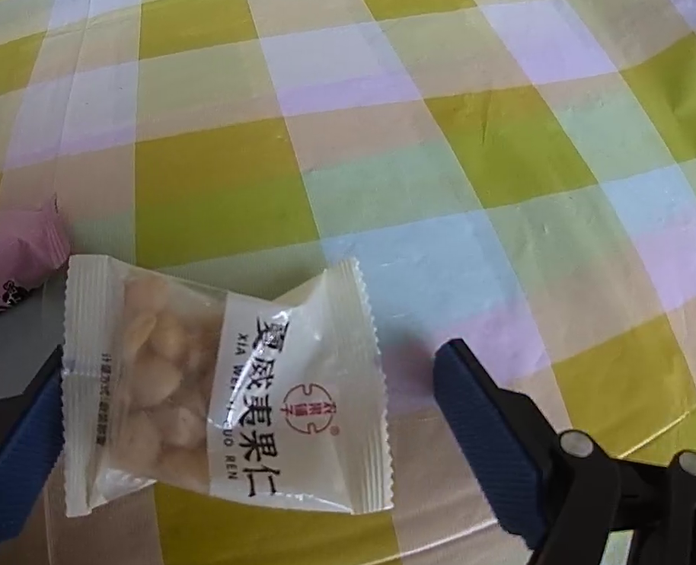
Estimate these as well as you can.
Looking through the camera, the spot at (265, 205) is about 14.6 centimeters away.
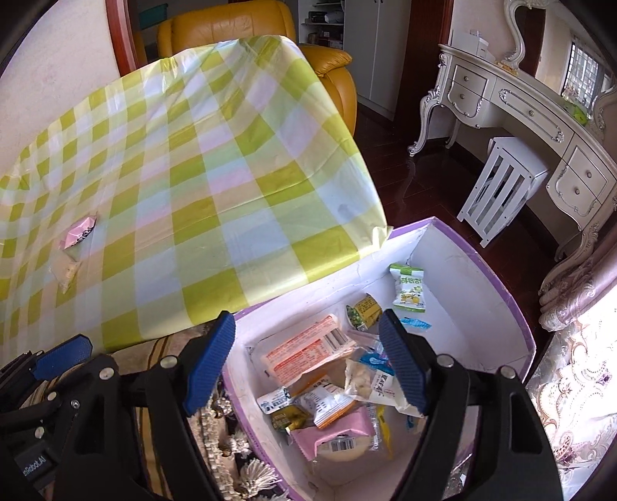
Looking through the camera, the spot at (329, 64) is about 82.6 centimeters away.
